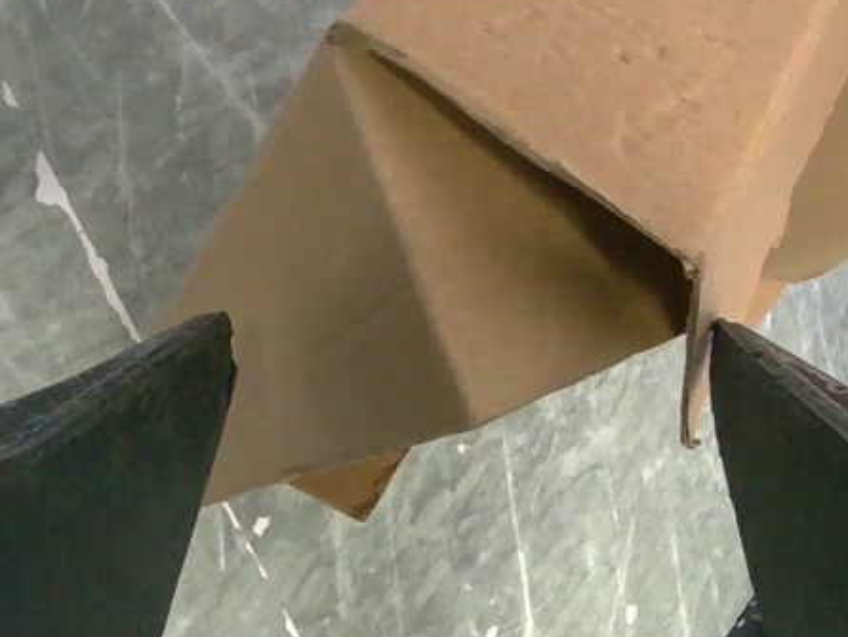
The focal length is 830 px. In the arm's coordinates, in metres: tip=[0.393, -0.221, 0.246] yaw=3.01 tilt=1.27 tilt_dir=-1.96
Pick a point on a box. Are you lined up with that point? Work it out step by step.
Box: pixel (747, 41)
Spot straight below the gripper: (467, 334)
Offset right in the image ≈ 0.028 m
Offset up in the image ≈ 0.051 m
Image right, in the arm's axes = (cos(yaw), sin(yaw)) = (cos(3.01), sin(3.01)) = (-0.991, 0.131)
Image up, in the arm's axes = (-sin(yaw), cos(yaw)) = (-0.131, -0.991)
Move = offset right * image right + offset up * image up = 0.028 * (-0.991, 0.131) + 0.051 * (-0.131, -0.991) = (-0.034, -0.047) m
Goal = tip + move = (0.393, -0.221) + (-0.034, -0.047) = (0.359, -0.268) m
Length of the move = sqrt((-0.034)^2 + (-0.047)^2) = 0.058 m
Lined up (within 0.02 m)? 0.058 >= 0.02, so no
